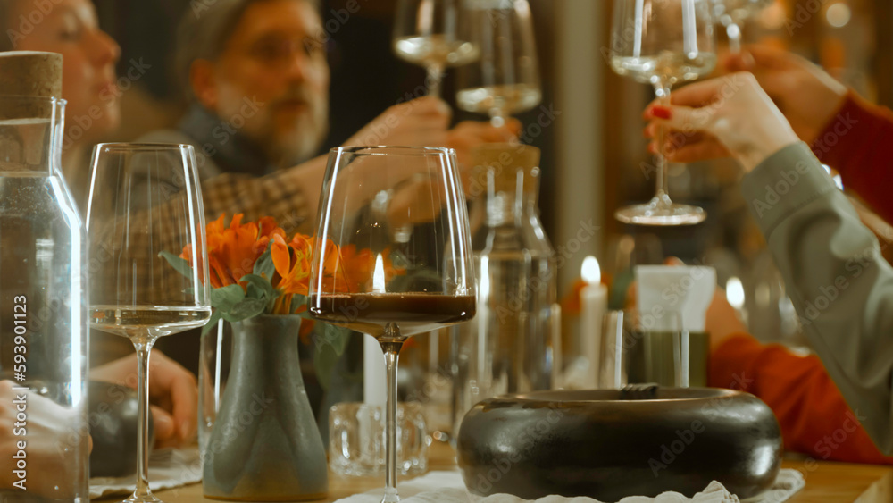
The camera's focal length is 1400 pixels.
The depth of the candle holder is 1101 millimeters.
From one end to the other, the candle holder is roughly 80 millimeters.
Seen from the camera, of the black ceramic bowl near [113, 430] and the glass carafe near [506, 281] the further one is the glass carafe.
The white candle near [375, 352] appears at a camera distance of 1179 millimeters.
